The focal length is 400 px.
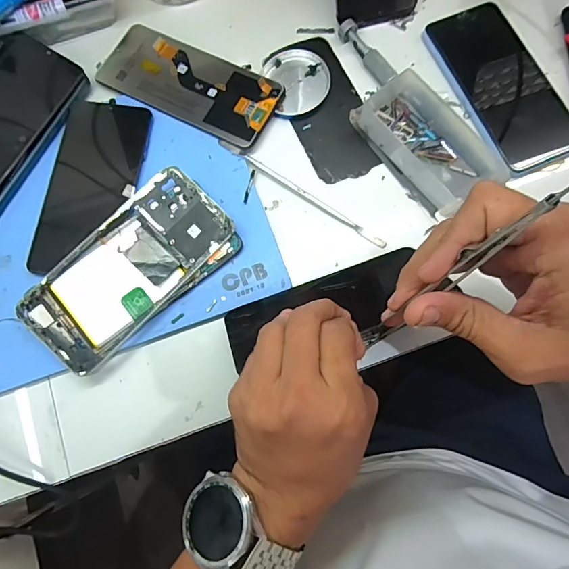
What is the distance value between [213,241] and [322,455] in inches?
6.94

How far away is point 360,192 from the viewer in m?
0.349

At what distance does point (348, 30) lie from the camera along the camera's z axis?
377 millimetres

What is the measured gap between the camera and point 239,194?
341mm

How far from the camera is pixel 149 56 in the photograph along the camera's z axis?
0.375 meters

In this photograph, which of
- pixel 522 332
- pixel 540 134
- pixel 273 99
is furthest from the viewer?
pixel 540 134

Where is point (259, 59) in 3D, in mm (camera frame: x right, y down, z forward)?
(-24, -216, 384)

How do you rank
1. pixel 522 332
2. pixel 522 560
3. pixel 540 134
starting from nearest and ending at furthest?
1. pixel 522 332
2. pixel 522 560
3. pixel 540 134

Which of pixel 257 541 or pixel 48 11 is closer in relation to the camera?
pixel 257 541

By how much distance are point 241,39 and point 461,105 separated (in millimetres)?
220

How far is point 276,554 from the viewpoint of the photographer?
0.738 ft

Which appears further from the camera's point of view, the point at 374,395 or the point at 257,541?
the point at 374,395

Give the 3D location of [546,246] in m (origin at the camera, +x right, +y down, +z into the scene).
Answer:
(0.116, -0.017, 0.177)

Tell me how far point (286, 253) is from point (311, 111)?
135 mm

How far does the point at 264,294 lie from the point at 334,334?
0.346 ft

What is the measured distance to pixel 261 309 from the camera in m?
0.363

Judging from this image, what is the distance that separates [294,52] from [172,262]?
227mm

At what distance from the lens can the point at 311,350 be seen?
219mm

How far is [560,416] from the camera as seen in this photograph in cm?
100.0

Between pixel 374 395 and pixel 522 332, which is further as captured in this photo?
pixel 374 395

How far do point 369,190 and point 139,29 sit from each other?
27.3cm

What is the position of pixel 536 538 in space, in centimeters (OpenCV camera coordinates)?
(17.2, 17.4, 27.4)

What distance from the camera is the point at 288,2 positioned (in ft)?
1.312
